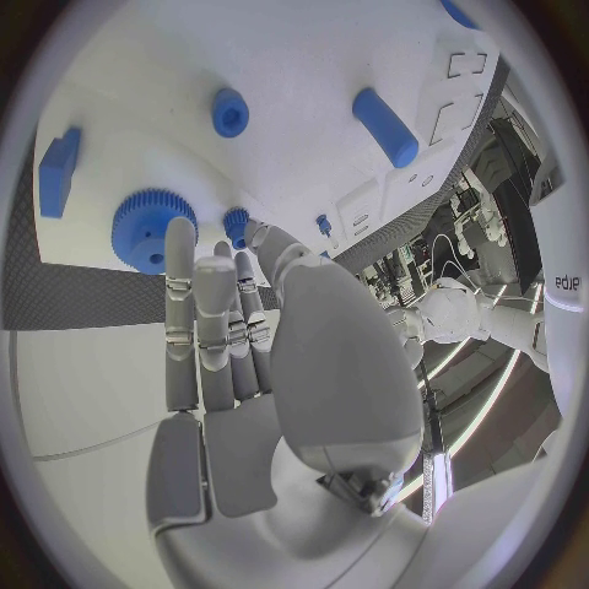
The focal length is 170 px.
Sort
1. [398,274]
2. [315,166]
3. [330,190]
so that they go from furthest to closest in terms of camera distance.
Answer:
[398,274] → [330,190] → [315,166]

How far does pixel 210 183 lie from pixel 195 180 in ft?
0.03

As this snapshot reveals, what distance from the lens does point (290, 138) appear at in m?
0.09

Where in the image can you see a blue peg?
(230, 109)

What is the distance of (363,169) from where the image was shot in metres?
0.14

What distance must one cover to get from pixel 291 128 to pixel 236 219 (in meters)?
0.07

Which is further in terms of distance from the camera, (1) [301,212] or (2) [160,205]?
(1) [301,212]

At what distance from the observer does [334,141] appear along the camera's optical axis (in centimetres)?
9.5

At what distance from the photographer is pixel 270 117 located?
0.07 meters

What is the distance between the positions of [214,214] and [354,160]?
12.0 cm

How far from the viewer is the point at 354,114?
76mm

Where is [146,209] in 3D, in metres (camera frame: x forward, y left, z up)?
(0.069, 0.080, 0.039)

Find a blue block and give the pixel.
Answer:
(55, 171)

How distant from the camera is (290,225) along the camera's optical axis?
0.17 metres

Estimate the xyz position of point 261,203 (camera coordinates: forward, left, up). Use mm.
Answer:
(128, 22, 60)

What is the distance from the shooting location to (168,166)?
0.221 ft

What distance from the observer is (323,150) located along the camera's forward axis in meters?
0.10

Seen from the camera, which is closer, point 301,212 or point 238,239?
point 238,239

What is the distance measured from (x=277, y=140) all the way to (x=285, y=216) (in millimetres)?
77
